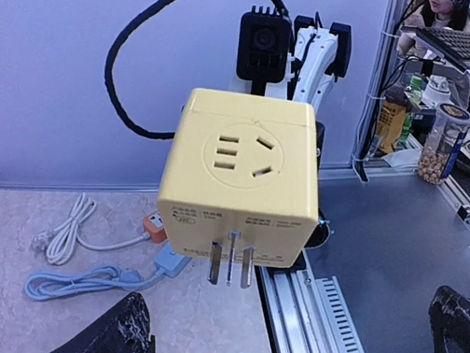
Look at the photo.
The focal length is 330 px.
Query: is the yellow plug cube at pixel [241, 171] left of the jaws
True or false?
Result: true
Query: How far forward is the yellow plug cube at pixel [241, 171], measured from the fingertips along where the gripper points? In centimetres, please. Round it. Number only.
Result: 4
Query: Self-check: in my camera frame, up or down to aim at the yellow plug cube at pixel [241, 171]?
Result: up
